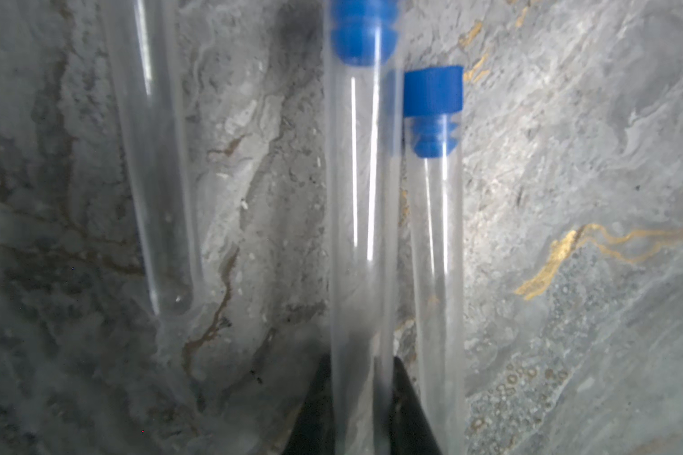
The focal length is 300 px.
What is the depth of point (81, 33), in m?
0.078
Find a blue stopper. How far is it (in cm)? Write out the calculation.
Position in the image: (440, 88)
Edges: (403, 112), (458, 112)
Apparent size = 458 - 403 = 55 px
True size ≈ 1.4 cm
Depth = focal length · true size / apparent size = 300 · 1.4 / 55 = 7.6 cm
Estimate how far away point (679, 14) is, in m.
0.084
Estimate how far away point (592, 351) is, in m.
0.109
